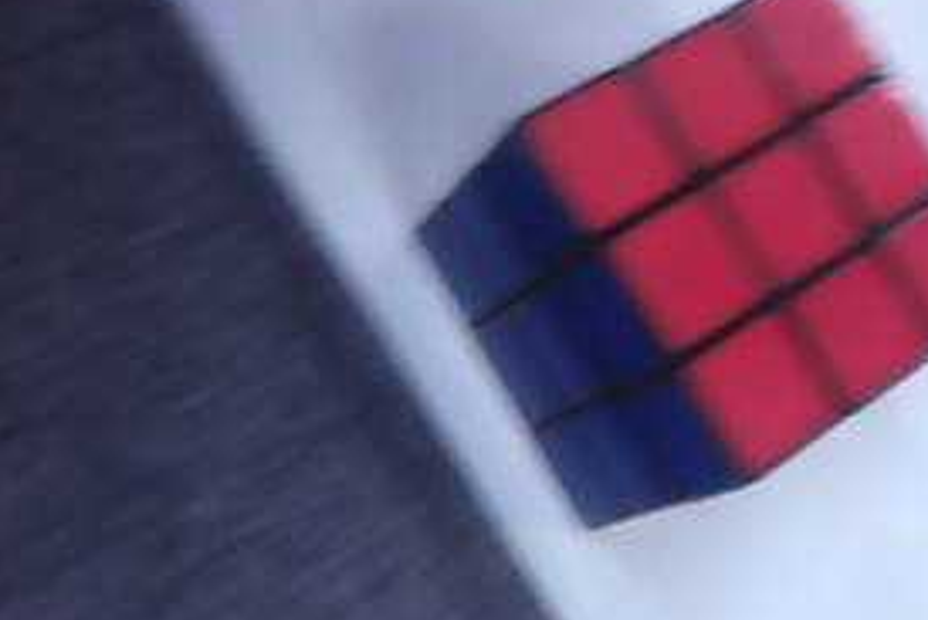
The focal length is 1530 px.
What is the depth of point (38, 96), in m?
0.208
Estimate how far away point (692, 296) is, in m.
0.201
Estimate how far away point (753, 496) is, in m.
0.263
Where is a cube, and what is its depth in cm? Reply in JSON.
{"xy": [702, 252], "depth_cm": 20.2}
